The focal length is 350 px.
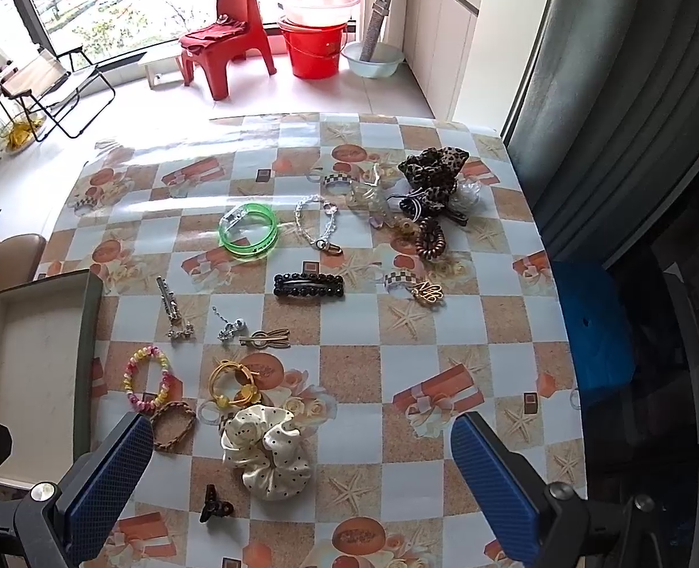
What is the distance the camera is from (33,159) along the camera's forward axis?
1.38m

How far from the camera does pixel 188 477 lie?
30.0 centimetres

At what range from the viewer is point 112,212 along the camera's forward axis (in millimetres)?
461

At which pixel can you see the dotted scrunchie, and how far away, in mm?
(267,455), 304 mm

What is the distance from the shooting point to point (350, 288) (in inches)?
16.52

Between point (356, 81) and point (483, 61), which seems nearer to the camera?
point (483, 61)

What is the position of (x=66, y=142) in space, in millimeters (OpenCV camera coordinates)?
(-1563, -875, 1427)

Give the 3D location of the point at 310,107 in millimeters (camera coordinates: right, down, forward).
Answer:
(-159, -828, 1506)

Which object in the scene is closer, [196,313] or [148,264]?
[196,313]

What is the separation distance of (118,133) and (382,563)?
6.542ft

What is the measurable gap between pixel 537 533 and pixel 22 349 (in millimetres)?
581

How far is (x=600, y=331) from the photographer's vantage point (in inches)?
22.51

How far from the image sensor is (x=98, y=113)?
152.9 centimetres

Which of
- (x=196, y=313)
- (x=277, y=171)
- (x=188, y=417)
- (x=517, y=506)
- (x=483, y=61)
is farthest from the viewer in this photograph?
(x=483, y=61)

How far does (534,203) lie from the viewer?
22.75 inches

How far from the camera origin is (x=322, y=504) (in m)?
0.30

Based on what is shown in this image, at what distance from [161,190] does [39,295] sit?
0.25 m

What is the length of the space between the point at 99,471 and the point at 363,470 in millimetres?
300
